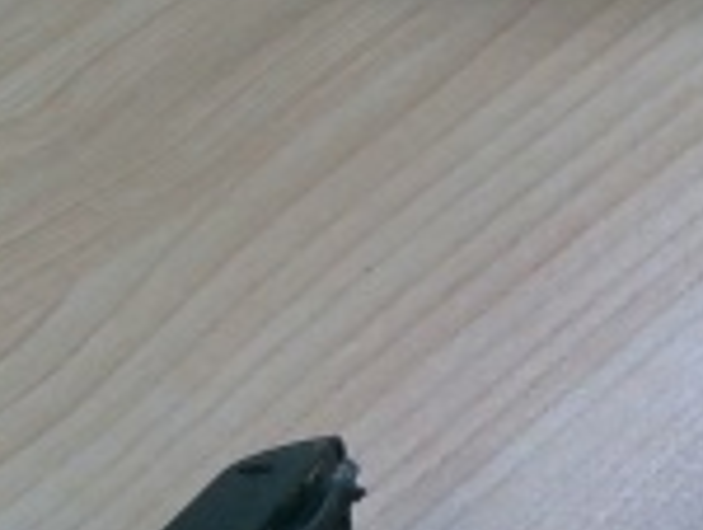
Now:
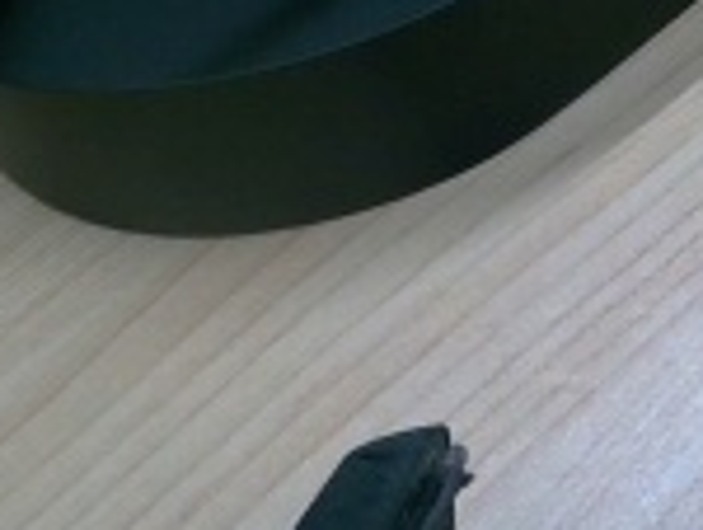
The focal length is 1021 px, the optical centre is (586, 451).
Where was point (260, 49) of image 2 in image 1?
out of view
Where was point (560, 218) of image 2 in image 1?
out of view
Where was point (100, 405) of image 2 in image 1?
[480, 100]
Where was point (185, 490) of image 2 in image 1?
[571, 170]
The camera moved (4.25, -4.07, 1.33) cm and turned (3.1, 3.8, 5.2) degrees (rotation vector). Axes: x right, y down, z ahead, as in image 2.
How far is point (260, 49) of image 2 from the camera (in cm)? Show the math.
Same point in image 1: out of view, so can't triangulate
Depth by eye ≈ 20.2 cm
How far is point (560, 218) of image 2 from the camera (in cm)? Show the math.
Same point in image 1: out of view, so can't triangulate
Depth by eye ≈ 16.8 cm
